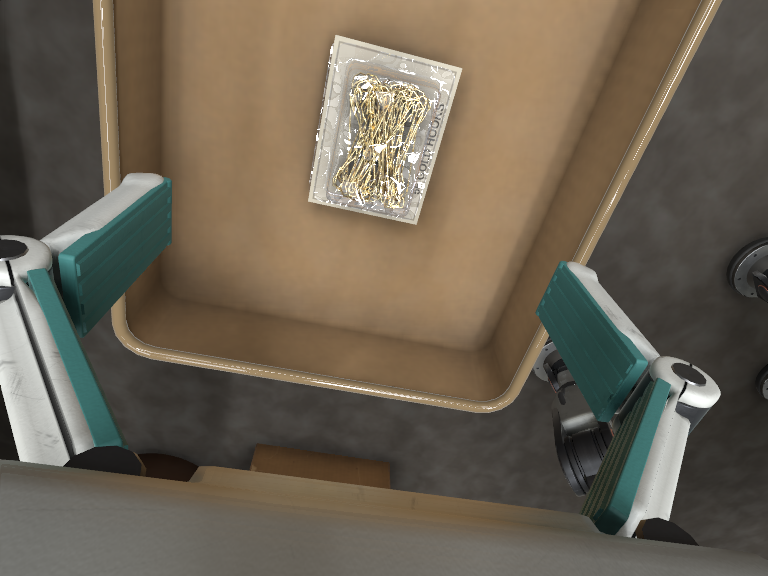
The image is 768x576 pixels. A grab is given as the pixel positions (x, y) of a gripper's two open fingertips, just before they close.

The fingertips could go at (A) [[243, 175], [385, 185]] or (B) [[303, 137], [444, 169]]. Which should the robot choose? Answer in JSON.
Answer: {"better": "B", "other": "finger_hits_object"}

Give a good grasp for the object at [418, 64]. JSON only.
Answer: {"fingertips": [[305, 117], [451, 152]]}

